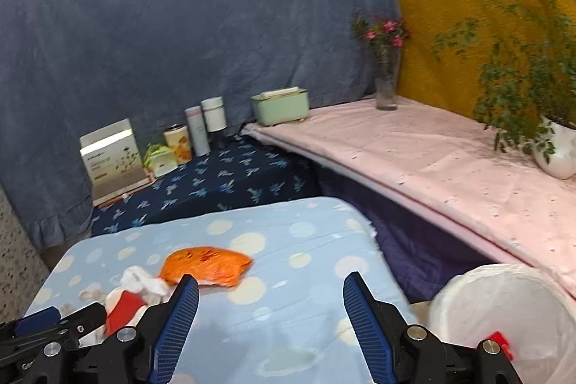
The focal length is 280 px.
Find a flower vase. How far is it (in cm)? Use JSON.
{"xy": [387, 90], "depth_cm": 100.2}
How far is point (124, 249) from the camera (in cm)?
50.8
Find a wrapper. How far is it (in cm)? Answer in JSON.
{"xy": [205, 265], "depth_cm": 38.4}
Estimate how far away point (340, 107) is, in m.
1.086
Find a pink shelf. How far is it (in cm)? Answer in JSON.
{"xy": [469, 179], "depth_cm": 46.1}
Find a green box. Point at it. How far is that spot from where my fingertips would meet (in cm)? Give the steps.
Where the fingertips would meet: pixel (273, 286), depth: about 12.9 cm
Green box: pixel (280, 106), depth: about 92.5 cm
Ahead = object depth - fingertip depth = 92.5 - 12.9 = 79.6 cm
Right of the fingertips: about 3.2 cm
Down from the fingertips: about -40.5 cm
Total distance = sqrt(ahead^2 + right^2 + down^2) = sqrt(79.6^2 + 3.2^2 + (-40.5)^2) = 89.4 cm
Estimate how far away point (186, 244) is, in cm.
48.4
